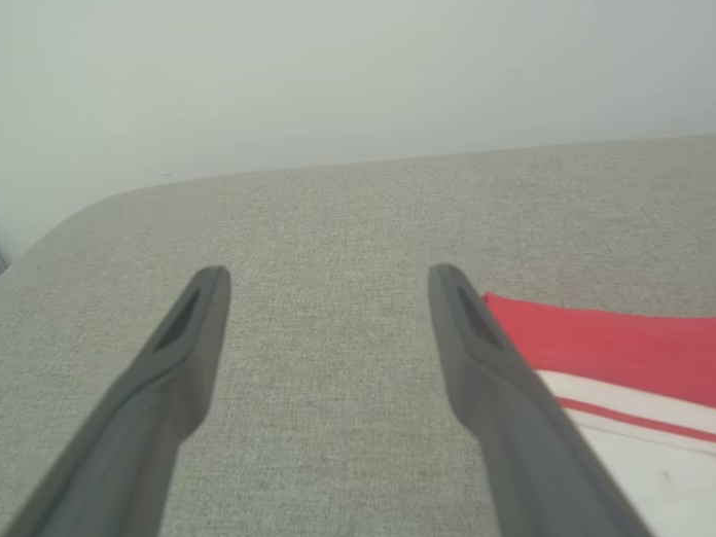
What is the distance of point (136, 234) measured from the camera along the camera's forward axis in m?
0.410

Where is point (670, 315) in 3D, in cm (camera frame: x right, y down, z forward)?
(15.4, 2.3, 24.9)

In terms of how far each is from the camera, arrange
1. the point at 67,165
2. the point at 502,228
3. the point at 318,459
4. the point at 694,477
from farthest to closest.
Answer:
1. the point at 67,165
2. the point at 502,228
3. the point at 318,459
4. the point at 694,477

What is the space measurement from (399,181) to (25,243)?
0.687 metres

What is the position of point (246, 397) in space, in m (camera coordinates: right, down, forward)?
(-0.054, 0.063, 0.246)

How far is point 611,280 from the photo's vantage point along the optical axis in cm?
27.4

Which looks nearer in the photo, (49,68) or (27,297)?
(27,297)

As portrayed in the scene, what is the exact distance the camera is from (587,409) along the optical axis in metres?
0.200

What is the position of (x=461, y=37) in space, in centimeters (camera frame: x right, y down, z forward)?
(11.5, -25.7, 54.8)

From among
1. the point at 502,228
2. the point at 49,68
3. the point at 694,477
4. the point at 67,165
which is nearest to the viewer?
the point at 694,477

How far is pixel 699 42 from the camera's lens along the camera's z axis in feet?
1.728

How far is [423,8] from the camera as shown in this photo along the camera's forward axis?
0.533 m

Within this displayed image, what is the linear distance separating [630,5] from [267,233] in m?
0.455

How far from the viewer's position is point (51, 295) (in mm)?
356

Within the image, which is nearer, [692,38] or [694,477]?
[694,477]

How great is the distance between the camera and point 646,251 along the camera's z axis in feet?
0.950

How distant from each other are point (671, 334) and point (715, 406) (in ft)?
0.145

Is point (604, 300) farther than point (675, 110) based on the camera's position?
No

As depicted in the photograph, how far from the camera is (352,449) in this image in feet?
0.713

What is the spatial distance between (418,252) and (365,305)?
0.056 m

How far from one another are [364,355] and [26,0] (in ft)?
2.049

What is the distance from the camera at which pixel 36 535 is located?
56mm

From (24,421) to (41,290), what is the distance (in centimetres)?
13.7
